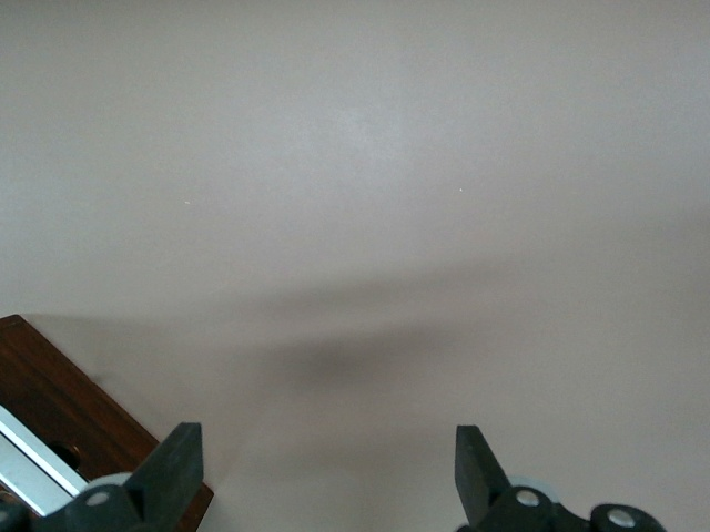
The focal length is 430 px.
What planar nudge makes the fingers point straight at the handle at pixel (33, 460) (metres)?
Move the gripper 0.306 m to the left and 0.175 m down.
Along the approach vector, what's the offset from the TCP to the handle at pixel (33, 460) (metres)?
0.235 m or so.
